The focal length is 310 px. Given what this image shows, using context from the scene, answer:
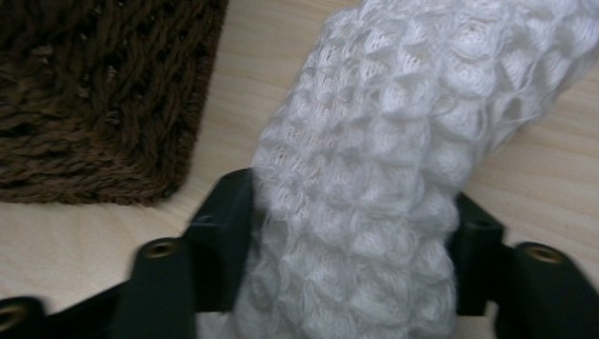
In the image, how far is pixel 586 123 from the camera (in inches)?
4.90

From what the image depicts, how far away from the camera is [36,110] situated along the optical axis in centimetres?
7.6

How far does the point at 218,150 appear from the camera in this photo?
0.13 meters

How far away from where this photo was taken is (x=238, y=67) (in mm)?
156

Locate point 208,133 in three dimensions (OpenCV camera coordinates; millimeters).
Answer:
(-41, -16, 137)

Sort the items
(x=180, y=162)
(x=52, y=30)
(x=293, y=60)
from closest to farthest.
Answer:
1. (x=52, y=30)
2. (x=180, y=162)
3. (x=293, y=60)

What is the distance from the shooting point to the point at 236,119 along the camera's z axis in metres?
0.14

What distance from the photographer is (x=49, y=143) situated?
8.8 centimetres

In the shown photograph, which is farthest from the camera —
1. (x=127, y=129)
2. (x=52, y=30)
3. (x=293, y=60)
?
(x=293, y=60)

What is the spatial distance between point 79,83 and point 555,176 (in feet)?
0.52

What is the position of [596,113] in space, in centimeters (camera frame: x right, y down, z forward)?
(12.2, -2.3, 12.7)

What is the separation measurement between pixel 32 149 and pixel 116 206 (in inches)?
1.54

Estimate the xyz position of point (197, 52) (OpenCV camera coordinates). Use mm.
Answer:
(-46, -53, 140)

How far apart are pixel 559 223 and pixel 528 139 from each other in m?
0.04

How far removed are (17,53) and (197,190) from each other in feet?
0.23

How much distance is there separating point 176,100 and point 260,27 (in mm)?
76

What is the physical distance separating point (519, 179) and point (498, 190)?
0.033 feet

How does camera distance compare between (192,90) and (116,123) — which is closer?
(116,123)

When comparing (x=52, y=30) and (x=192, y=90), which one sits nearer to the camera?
(x=52, y=30)

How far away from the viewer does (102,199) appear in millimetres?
122

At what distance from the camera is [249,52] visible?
0.16 m

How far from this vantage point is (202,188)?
4.88 inches

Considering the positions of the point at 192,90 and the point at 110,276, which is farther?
the point at 192,90
